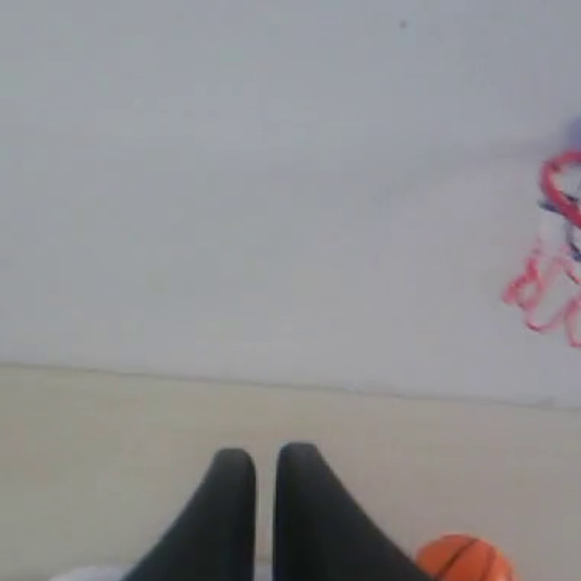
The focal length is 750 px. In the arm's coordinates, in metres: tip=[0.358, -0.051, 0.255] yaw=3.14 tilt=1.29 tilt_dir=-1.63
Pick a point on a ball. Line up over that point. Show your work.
Ball: at (471, 571)
Spot straight below the gripper: below the picture
Gap right in the picture: about 0.154 m
Gap up in the picture: about 0.171 m
Picture right, in the arm's axes = (cos(yaw), sin(yaw)) = (cos(3.14), sin(3.14)) = (-1.000, 0.002)
Picture up, in the arm's axes = (-sin(yaw), cos(yaw)) = (-0.002, -1.000)
Move = gap right * picture right + gap up * picture up = 0.154 * (-1.000, 0.002) + 0.171 * (-0.002, -1.000) = (-0.154, -0.171) m
Goal = tip + move = (0.358, -0.051) + (-0.154, -0.171) = (0.204, -0.222) m
Length of the move = sqrt((-0.154)^2 + (-0.171)^2) = 0.230 m
Lined up to begin with (within 0.02 m)? 0.230 >= 0.02, so no
